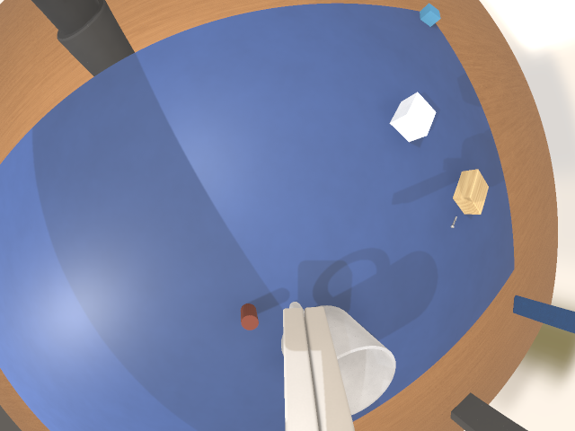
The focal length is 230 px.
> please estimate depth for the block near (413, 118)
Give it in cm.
21.5 centimeters.
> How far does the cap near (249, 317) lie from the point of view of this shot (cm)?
18.9 centimeters.
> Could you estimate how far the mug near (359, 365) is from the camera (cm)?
20.4 centimeters.
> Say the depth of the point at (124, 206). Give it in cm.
18.7 centimeters.
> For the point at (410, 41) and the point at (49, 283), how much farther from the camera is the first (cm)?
9.5 centimeters.
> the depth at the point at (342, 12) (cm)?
23.2 centimeters.
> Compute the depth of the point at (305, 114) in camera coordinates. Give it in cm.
22.4 centimeters.
